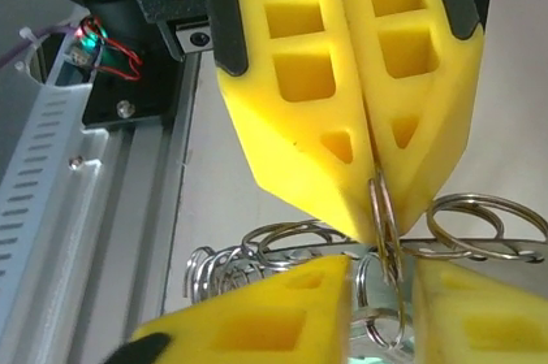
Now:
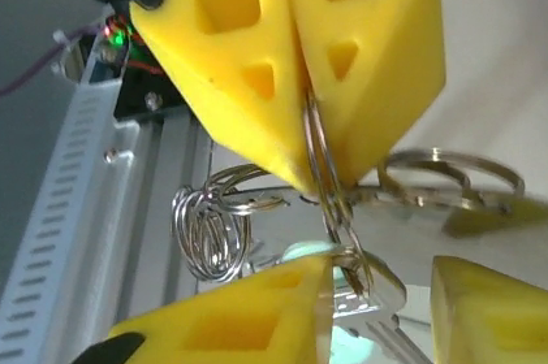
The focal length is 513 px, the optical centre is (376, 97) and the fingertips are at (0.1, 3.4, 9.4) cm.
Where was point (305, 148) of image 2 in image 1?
[369, 204]
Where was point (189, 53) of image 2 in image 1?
[274, 118]
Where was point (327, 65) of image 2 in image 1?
[390, 134]
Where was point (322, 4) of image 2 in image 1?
[387, 80]
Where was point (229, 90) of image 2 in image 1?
[311, 152]
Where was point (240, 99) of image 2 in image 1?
[320, 161]
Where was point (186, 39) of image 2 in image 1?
[271, 105]
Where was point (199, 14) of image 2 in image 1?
[272, 81]
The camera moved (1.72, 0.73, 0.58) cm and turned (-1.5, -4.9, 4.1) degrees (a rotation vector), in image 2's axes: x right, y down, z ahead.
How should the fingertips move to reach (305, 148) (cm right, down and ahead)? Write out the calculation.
Same point in image 1: (369, 204)
Lens distortion: small
With the camera's turn undone = (369, 204) rotated by (1.5, 4.9, -4.1) degrees = (420, 189)
Parallax in x = 420 - 305 = 115 px
Pixels from centre = 420 - 376 = 44 px
Depth = (focal length * move right - pixels from centre * move ahead) / parallax = (513 * 1.72 - 44 * 0.58) / 115 = (882.36 - 25.52) / 115 = 856.84 / 115 = 7.5 cm
Right of the camera = (x - centre x) * depth / focal length = (305 - 376) * 7.5 / 513 = -1.0 cm
Down from the camera = (y - centre y) * depth / focal length = (148 - 97) * 7.5 / 513 = 0.7 cm
Offset = (right, down, depth) - fingertips = (-1.0, 0.7, 7.5) - (0.1, 3.4, 9.4) = (-1.1, -2.7, -1.9) cm
Is that point where the fingertips would close? no
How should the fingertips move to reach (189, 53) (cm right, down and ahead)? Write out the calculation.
Same point in image 1: (274, 118)
Lens distortion: small
With the camera's turn undone = (274, 118) rotated by (1.5, 4.9, -4.1) degrees = (320, 110)
Parallax in x = 320 - 189 = 131 px
Pixels from centre = 320 - 376 = -56 px
Depth = (focal length * move right - pixels from centre * move ahead) / parallax = (513 * 1.72 - (-56) * 0.58) / 131 = (882.36 - (-32.48)) / 131 = 914.84 / 131 = 7.0 cm
Right of the camera = (x - centre x) * depth / focal length = (189 - 376) * 7.0 / 513 = -2.6 cm
Down from the camera = (y - centre y) * depth / focal length = (53 - 97) * 7.0 / 513 = -0.6 cm
Offset = (right, down, depth) - fingertips = (-2.6, -0.6, 7.0) - (0.1, 3.4, 9.4) = (-2.7, -4.0, -2.4) cm
Is that point where the fingertips would close? no
